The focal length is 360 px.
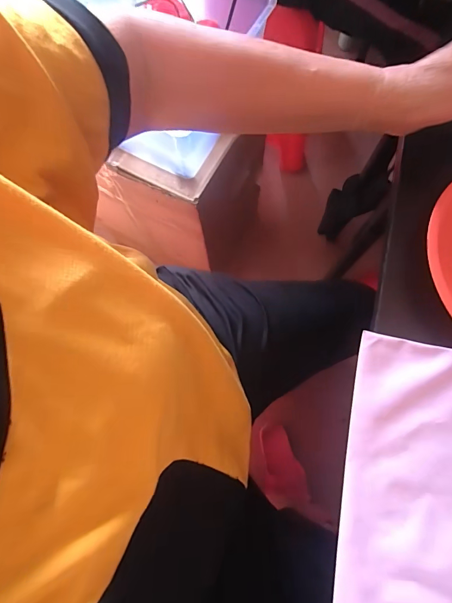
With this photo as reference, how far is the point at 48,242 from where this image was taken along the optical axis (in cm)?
17.9

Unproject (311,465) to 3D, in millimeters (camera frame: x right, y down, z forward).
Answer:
(225, 411, 888)

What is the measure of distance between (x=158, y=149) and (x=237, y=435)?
441 millimetres

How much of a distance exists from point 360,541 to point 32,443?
0.226 metres

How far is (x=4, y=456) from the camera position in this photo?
0.161 m

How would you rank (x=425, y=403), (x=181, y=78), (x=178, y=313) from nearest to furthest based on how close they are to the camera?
1. (x=178, y=313)
2. (x=425, y=403)
3. (x=181, y=78)

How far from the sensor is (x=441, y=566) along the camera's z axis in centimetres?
23.8

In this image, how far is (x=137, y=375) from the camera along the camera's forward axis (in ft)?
0.652

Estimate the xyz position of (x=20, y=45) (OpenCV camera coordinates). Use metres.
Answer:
(-0.106, -0.136, 0.202)

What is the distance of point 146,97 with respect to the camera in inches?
12.86

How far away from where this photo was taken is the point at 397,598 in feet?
0.782

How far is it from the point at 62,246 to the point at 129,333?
0.179ft

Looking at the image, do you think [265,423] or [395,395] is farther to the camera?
[265,423]

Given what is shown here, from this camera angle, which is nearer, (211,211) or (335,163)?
(335,163)

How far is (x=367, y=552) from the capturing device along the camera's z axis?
0.247m

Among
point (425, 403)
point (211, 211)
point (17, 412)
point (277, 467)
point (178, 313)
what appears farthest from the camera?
point (211, 211)

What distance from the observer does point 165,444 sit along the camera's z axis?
0.229 meters

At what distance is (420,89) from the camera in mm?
258

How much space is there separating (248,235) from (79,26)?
0.952 m

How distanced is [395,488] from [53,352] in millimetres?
250

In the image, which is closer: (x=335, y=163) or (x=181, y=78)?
(x=181, y=78)

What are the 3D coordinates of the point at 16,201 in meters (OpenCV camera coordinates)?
(-0.091, -0.045, 0.171)

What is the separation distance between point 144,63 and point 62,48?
8.6 cm
